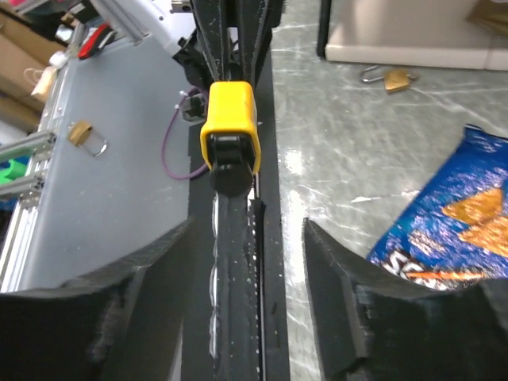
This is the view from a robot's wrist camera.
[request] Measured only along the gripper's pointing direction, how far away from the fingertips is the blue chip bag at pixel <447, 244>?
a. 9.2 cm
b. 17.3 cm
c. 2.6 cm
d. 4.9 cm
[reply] a. 9.2 cm
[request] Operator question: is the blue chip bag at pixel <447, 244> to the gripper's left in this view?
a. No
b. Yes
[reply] a. No
